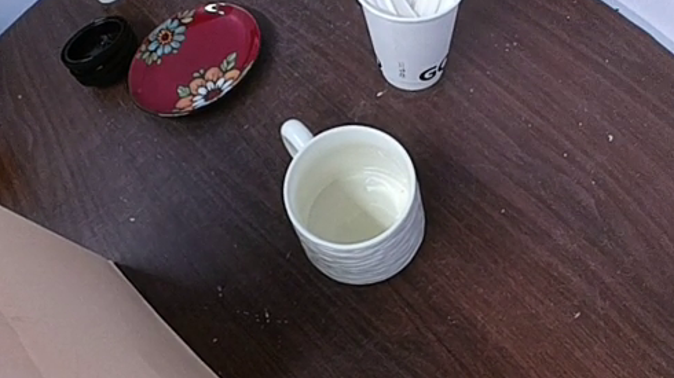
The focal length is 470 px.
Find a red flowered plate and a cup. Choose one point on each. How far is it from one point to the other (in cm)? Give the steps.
Red flowered plate: pixel (201, 51), depth ≈ 47.4 cm
Cup: pixel (351, 193), depth ≈ 36.5 cm
Difference across the image ≈ 23.4 cm
Depth difference = 47.4 - 36.5 = 10.9 cm
Total distance = sqrt(difference across the image^2 + depth difference^2) = sqrt(23.4^2 + 10.9^2) = 25.8 cm
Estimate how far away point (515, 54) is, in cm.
43.0
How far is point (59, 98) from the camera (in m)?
0.495
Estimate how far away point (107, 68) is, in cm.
45.9
